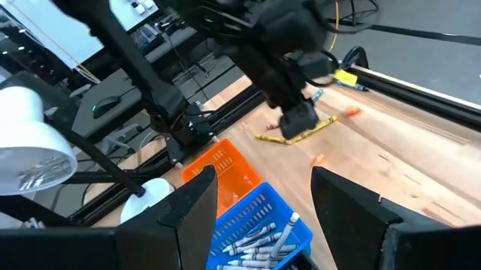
**To be placed on the white crayon seen at (x=254, y=235), does the orange basket seen at (x=239, y=178) have to go down or up in the frame?
(A) up
(B) down**
B

**In this frame, does nudging the gripper right put more distance between it and the orange basket seen at (x=239, y=178)?
(A) Yes
(B) No**
A

